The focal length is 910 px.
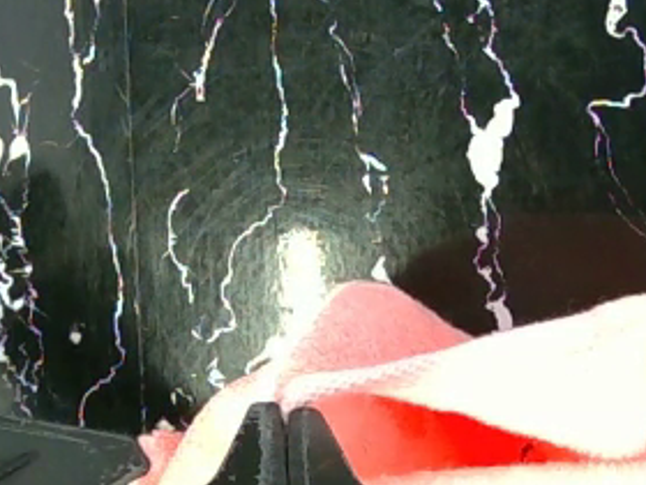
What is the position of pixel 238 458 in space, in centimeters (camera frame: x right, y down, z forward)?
(-1.1, 2.8, 11.5)

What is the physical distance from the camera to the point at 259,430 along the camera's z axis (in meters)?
0.127

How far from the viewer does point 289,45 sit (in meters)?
0.299

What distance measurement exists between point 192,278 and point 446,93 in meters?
0.109

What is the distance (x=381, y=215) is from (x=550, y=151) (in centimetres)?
5.6

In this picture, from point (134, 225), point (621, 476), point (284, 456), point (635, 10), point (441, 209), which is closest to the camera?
point (284, 456)

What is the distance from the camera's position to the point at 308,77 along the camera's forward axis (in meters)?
0.298

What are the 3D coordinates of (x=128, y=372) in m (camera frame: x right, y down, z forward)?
(-0.073, 0.049, 0.333)

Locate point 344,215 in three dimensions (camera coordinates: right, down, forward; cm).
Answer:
(0.7, -0.8, 29.9)

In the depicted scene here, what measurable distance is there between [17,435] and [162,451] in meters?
0.050

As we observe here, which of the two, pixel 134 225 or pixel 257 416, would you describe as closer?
pixel 257 416

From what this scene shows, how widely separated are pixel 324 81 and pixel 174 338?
4.17 inches

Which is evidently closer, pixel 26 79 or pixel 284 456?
pixel 284 456

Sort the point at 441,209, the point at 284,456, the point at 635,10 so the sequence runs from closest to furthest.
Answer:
the point at 284,456, the point at 635,10, the point at 441,209

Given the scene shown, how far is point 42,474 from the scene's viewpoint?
0.951ft

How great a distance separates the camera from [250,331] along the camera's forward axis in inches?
12.39

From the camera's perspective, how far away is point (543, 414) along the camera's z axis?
16.9cm

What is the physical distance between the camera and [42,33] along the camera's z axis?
330mm

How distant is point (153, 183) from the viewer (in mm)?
321

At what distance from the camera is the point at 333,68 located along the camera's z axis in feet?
0.967

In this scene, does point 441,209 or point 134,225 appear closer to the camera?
point 441,209

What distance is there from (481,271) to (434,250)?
0.052ft
